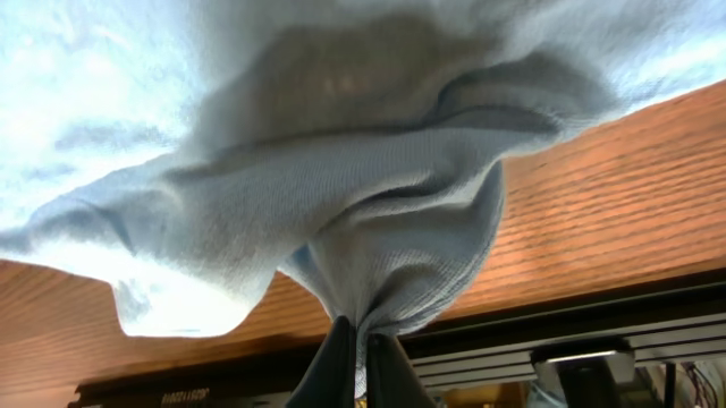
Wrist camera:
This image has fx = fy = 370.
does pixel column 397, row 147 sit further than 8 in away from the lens no
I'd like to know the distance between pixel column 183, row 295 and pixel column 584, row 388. Estimated: 20 cm.
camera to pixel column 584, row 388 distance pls Estimated at 18 cm.
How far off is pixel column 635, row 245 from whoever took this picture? Close to 15 cm.
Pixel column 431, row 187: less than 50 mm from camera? no
